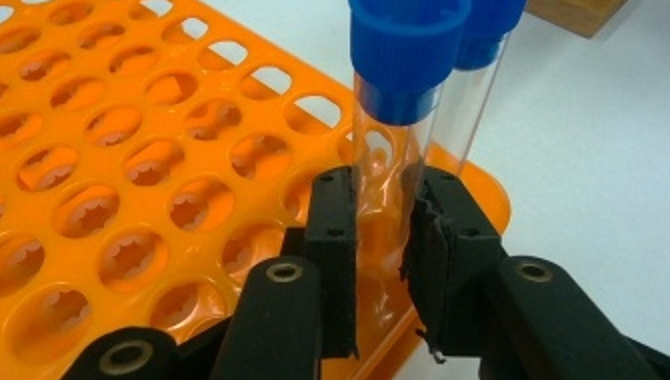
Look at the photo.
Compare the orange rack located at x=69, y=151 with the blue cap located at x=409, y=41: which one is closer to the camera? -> It looks like the blue cap is nearer.
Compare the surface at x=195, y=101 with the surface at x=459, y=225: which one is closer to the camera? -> It looks like the surface at x=459, y=225 is nearer.
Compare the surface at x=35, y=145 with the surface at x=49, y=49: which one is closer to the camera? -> It looks like the surface at x=35, y=145 is nearer.
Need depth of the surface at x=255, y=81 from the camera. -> Its depth is about 15.2 centimeters.
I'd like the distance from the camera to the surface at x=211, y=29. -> Maybe 16.5 centimeters.
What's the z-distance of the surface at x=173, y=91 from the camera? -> I'd say 15.0 centimeters.
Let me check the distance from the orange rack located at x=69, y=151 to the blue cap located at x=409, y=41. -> It's about 12.3 centimeters.
